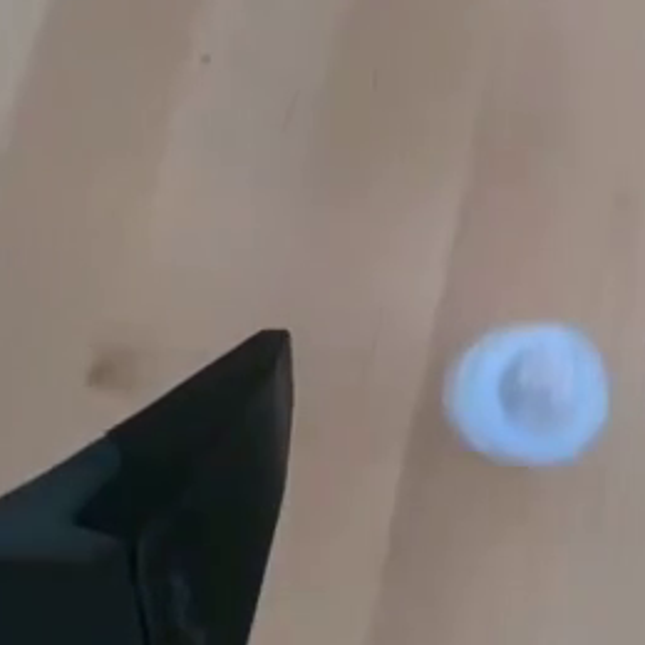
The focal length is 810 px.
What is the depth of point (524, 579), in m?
0.228
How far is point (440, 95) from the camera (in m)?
0.258
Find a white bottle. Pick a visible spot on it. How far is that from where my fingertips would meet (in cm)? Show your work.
Where the fingertips would meet: pixel (484, 373), depth ≈ 10.9 cm
White bottle: pixel (544, 360), depth ≈ 23.9 cm
Ahead = object depth - fingertip depth = 23.9 - 10.9 = 13.0 cm
Right of the fingertips ≈ 3.0 cm
Down from the fingertips ≈ 1.8 cm
Total distance = √(ahead² + right² + down²) = √(13.0² + 3.0² + 1.8²) = 13.5 cm
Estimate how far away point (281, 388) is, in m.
0.092
